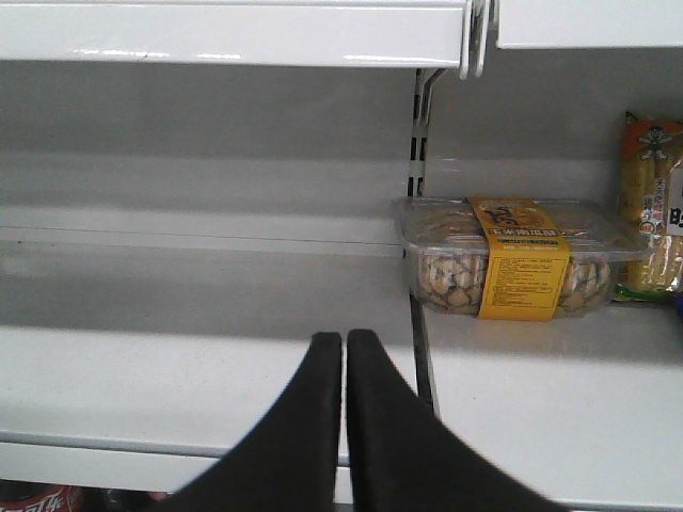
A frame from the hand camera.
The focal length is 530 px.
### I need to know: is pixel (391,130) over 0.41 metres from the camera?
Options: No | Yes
Yes

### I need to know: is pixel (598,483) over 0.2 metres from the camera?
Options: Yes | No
Yes

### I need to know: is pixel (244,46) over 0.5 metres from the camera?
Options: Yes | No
No

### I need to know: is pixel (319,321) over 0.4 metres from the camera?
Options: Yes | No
Yes

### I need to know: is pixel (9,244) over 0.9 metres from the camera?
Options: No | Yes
No

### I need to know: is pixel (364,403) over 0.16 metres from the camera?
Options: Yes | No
No

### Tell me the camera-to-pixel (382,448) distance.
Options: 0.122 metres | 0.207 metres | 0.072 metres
0.072 metres

